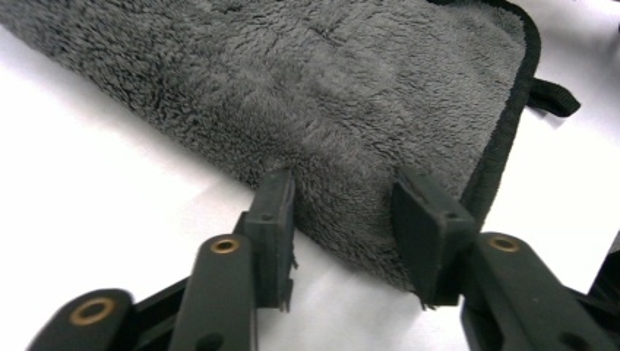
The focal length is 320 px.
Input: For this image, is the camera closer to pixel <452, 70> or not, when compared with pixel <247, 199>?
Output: No.
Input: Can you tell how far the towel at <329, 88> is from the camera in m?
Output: 0.109
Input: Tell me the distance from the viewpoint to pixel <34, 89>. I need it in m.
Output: 0.114
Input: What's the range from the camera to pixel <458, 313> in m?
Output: 0.113
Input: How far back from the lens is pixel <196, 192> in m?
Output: 0.102
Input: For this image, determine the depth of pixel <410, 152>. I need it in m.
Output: 0.109
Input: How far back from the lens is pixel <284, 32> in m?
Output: 0.115
